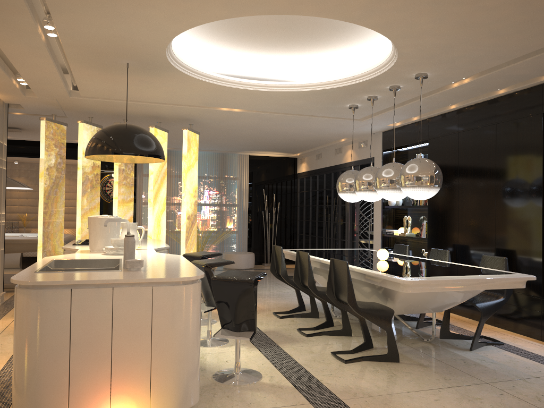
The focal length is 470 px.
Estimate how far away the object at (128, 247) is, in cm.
310.0
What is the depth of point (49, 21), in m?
3.617
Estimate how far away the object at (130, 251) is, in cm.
299.8
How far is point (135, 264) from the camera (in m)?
2.894
